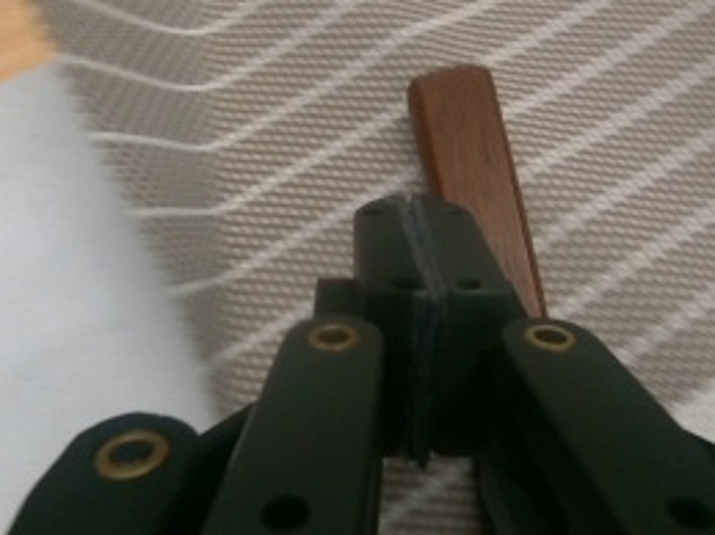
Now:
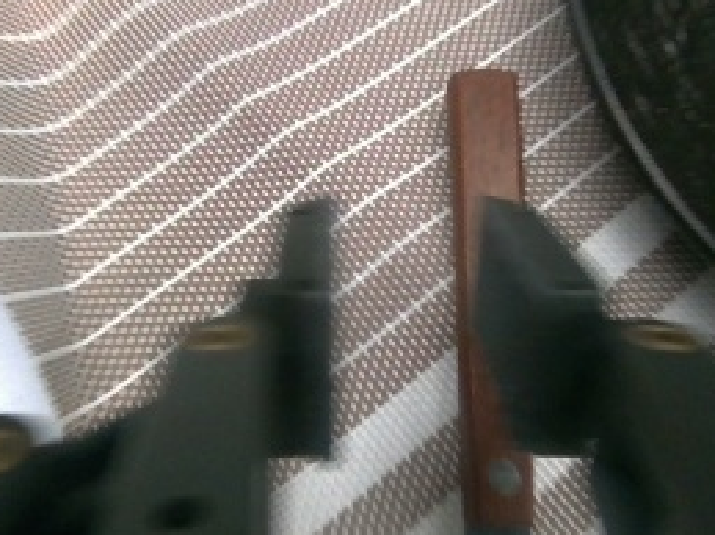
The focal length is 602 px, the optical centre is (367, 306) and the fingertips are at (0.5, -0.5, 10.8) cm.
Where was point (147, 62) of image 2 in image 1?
[337, 12]
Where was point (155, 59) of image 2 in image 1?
[347, 10]
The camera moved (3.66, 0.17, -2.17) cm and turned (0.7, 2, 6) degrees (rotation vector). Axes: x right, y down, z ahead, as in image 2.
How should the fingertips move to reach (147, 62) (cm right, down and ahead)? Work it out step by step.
Same point in image 1: (337, 12)
Lens distortion: small
Corrected for the turn = (337, 12) rotated by (-0.7, -2, -6) degrees = (286, 26)
Parallax in x = 286 - 147 = 139 px
Pixels from centre = 286 - 367 = -81 px
Depth = (focal length * move right - pixels from centre * move ahead) / parallax = (602 * 3.66 - (-81) * (-2.17)) / 139 = (2203.32 - 175.77) / 139 = 2027.55 / 139 = 14.6 cm
Right of the camera = (x - centre x) * depth / focal length = (147 - 367) * 14.6 / 602 = -5.3 cm
Down from the camera = (y - centre y) * depth / focal length = (62 - 306) * 14.6 / 602 = -5.9 cm
From the fingertips = (right, down, depth) - fingertips = (-5.3, -5.9, 14.6) - (0.5, -0.5, 10.8) = (-5.8, -5.4, 3.8) cm
Between the fingers? no
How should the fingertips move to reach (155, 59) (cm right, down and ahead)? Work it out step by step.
Same point in image 1: (347, 10)
Lens distortion: small
Corrected for the turn = (347, 10) rotated by (-0.7, -2, -6) degrees = (296, 23)
Parallax in x = 296 - 155 = 141 px
Pixels from centre = 296 - 367 = -71 px
Depth = (focal length * move right - pixels from centre * move ahead) / parallax = (602 * 3.66 - (-71) * (-2.17)) / 141 = (2203.32 - 154.07) / 141 = 2049.25 / 141 = 14.5 cm
Right of the camera = (x - centre x) * depth / focal length = (155 - 367) * 14.5 / 602 = -5.1 cm
Down from the camera = (y - centre y) * depth / focal length = (59 - 306) * 14.5 / 602 = -5.9 cm
From the fingertips = (right, down, depth) - fingertips = (-5.1, -5.9, 14.5) - (0.5, -0.5, 10.8) = (-5.6, -5.4, 3.7) cm
Between the fingers? no
